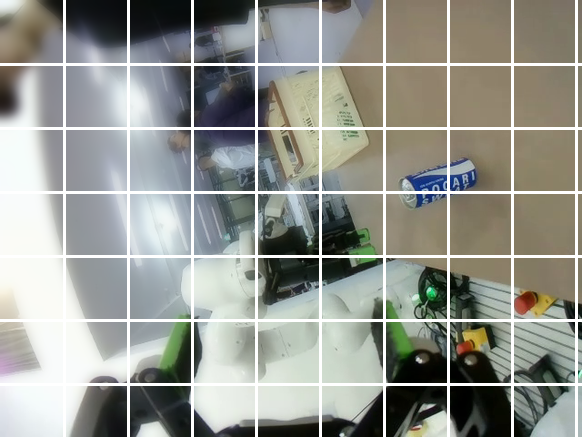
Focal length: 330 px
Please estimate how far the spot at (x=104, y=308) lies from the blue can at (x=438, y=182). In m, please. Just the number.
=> 2.51
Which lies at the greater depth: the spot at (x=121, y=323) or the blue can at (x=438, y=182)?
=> spot at (x=121, y=323)
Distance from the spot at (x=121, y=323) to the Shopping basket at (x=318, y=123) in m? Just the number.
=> 2.37
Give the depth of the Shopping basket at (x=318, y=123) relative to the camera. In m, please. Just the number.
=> 0.85
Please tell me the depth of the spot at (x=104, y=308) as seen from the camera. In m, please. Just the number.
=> 2.20
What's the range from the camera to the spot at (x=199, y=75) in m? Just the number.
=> 6.24
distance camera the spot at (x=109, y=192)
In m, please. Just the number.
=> 2.85
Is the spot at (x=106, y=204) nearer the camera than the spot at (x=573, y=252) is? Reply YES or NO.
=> NO
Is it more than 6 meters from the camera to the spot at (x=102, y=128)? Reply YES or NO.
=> NO
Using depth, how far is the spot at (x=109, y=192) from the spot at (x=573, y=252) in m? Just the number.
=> 3.35
